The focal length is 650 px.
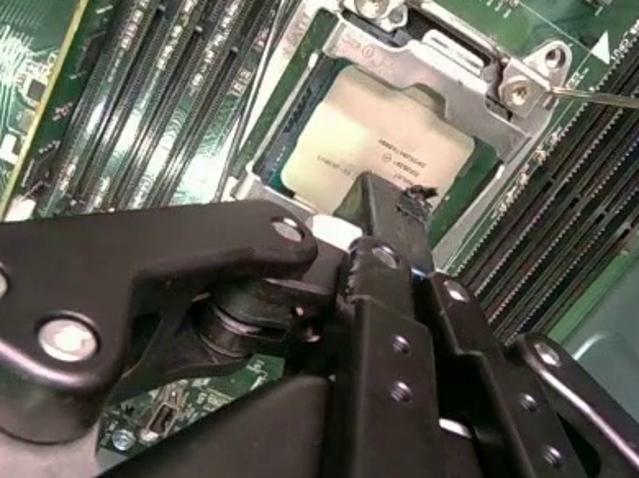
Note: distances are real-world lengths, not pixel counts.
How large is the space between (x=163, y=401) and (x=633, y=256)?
0.16 meters

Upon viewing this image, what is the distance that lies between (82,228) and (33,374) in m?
0.03

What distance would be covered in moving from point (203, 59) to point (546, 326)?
13.4cm

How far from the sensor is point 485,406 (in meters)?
0.09

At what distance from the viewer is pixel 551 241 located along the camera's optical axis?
0.20 m

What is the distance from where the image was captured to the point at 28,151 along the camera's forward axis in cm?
15.0

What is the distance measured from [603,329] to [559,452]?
132 mm

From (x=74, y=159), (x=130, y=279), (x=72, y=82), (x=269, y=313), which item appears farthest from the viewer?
(x=74, y=159)

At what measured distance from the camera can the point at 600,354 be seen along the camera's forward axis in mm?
200

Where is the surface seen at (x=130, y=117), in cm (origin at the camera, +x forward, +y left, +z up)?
(17.7, 5.1, 3.3)

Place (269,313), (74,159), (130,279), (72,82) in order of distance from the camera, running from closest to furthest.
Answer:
(130,279) → (269,313) → (72,82) → (74,159)

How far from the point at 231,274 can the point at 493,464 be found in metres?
0.05

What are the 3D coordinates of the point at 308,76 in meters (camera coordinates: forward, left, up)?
(0.172, 0.003, 0.043)

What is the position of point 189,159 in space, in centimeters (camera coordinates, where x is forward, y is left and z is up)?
(18.3, 3.6, 2.2)

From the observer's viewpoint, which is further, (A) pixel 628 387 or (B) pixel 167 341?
(A) pixel 628 387

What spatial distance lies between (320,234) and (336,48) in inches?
2.30

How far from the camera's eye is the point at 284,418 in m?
0.08

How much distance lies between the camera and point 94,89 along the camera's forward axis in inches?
6.81

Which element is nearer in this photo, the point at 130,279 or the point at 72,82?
the point at 130,279

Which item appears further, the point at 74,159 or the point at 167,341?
the point at 74,159

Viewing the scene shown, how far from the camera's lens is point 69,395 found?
0.06 m

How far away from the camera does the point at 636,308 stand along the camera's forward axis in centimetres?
19.4

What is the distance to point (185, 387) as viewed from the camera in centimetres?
22.0
